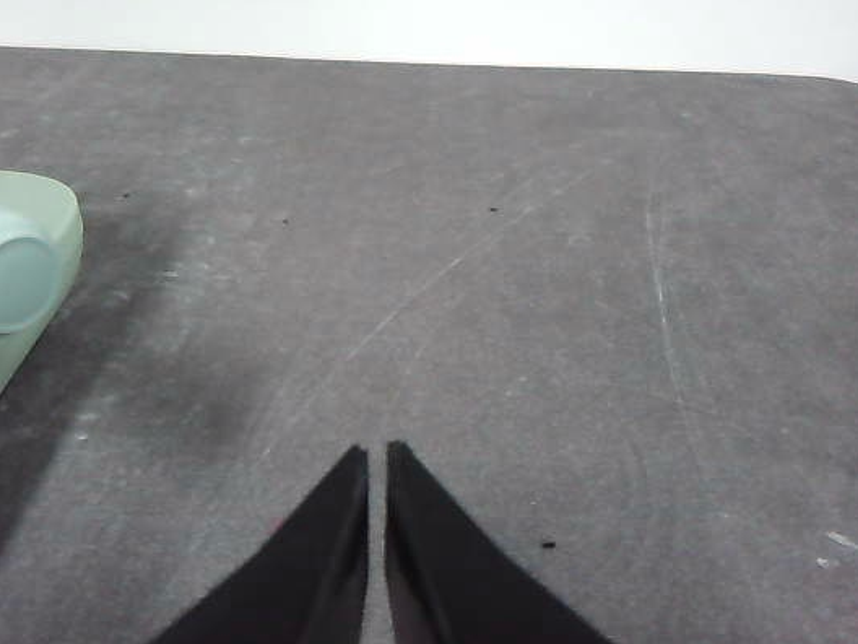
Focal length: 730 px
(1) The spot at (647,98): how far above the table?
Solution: ~0.0 centimeters
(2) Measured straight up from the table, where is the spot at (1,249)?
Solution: ~11.6 centimeters
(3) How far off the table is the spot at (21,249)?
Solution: ~11.4 centimeters
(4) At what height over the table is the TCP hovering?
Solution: ~11.4 centimeters
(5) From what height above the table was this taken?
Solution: ~20.8 centimeters
